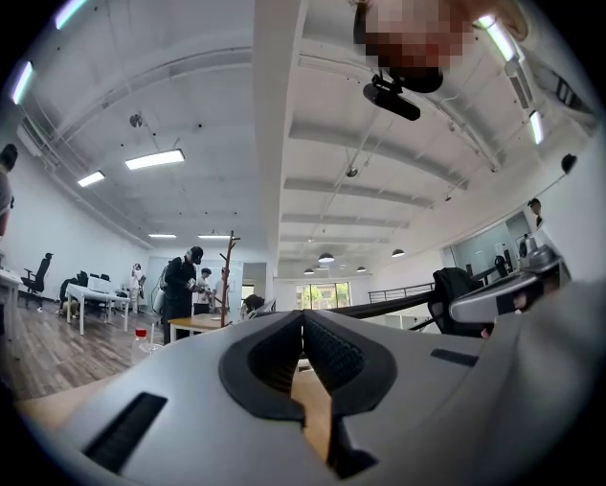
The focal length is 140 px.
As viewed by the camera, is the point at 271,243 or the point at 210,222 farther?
the point at 210,222

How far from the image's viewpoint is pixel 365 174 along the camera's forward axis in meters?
3.54

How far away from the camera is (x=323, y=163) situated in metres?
3.21

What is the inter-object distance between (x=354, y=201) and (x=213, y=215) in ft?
16.60

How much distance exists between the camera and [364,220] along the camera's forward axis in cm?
573.9

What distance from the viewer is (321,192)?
3.94 m

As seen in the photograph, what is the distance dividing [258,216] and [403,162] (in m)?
4.76

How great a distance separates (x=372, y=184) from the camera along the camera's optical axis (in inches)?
153.68

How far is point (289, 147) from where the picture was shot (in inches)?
107.43

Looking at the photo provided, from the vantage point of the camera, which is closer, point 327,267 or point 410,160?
point 410,160

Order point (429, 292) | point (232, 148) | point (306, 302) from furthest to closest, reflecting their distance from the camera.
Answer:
point (306, 302), point (232, 148), point (429, 292)

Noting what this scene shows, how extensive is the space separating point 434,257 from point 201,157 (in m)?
8.61

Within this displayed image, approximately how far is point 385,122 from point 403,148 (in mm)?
918

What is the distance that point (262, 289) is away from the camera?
5.68m

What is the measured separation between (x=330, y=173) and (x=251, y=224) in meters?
3.75

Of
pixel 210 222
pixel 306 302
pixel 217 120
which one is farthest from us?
pixel 306 302

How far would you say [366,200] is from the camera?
457.6 centimetres

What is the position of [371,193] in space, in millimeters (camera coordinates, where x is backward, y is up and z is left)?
(-4176, 1562, -2166)

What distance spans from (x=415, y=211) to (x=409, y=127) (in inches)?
165.70

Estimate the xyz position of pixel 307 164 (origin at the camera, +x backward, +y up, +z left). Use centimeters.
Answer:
(-323.1, 189.2, -11.7)

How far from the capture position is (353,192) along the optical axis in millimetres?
4063

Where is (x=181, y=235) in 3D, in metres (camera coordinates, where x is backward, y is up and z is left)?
(-5.126, 0.311, 5.192)
